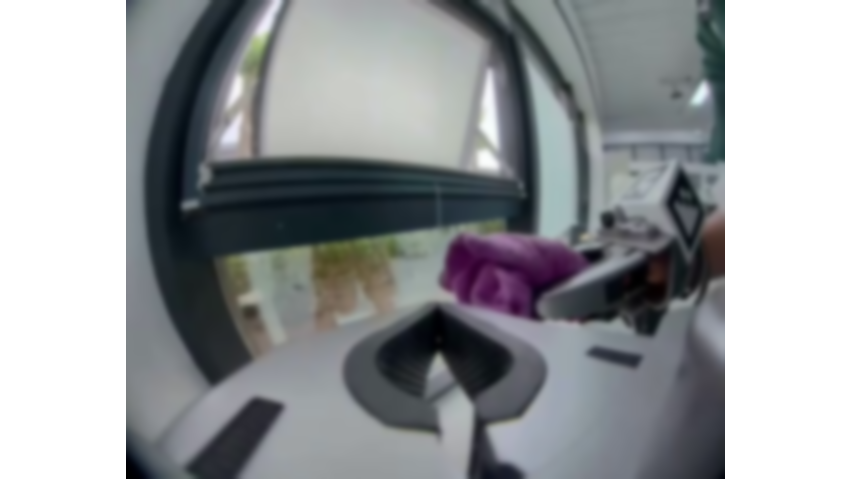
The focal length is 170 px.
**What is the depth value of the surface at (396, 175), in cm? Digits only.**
26.7

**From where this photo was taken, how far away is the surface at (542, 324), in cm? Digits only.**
7.1

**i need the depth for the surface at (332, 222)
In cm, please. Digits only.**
23.6

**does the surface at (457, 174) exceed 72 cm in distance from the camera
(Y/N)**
N

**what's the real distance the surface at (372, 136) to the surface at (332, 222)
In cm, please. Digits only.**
29.8

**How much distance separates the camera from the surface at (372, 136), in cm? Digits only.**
39.4

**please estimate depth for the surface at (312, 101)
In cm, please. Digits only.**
28.3

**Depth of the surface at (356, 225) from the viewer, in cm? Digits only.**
25.8

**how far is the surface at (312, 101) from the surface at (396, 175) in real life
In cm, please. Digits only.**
31.9

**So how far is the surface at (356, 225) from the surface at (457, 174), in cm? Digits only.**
23.5

